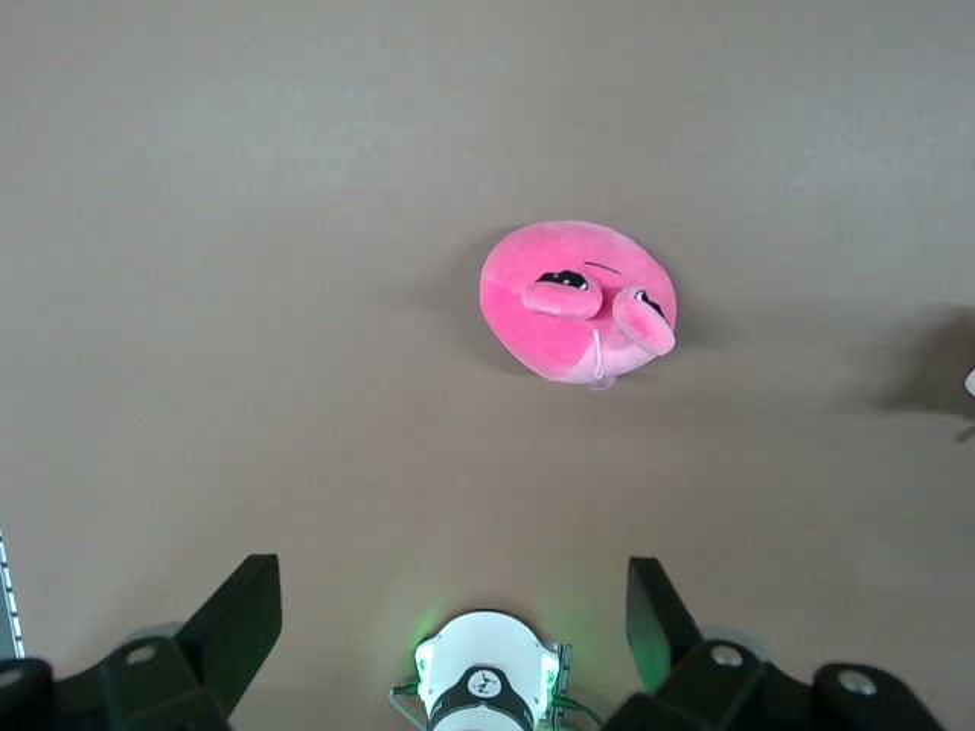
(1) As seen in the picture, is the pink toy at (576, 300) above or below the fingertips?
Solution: above
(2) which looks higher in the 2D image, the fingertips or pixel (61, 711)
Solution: the fingertips
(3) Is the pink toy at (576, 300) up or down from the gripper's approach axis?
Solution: up
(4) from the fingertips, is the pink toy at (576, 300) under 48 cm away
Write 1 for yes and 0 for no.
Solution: 1
